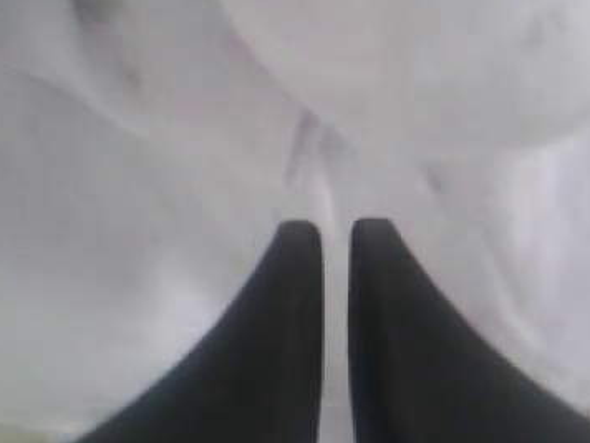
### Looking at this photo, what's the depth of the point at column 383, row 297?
Measured from the camera, the point at column 383, row 297 is 3.9 inches away.

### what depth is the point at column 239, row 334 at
The range from the camera to the point at column 239, row 334 is 3.7 inches.

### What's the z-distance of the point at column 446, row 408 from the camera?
The distance between the camera and the point at column 446, row 408 comes out to 3.0 inches.

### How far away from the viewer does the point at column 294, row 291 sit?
The distance between the camera and the point at column 294, row 291 comes out to 4.1 inches.

